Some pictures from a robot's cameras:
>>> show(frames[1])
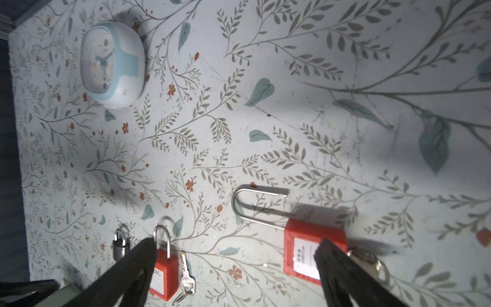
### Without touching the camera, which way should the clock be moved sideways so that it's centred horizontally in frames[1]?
Right

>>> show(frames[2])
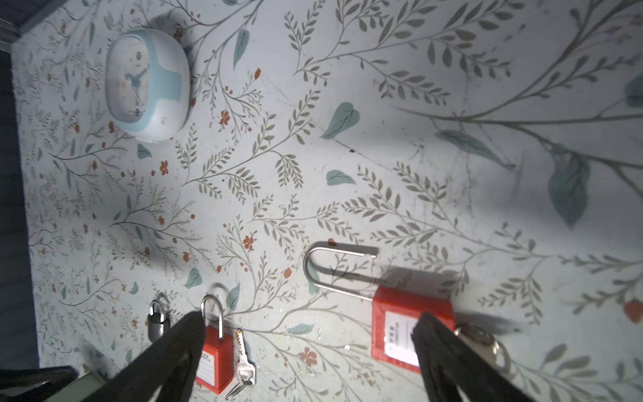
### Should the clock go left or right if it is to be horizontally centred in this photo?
Right

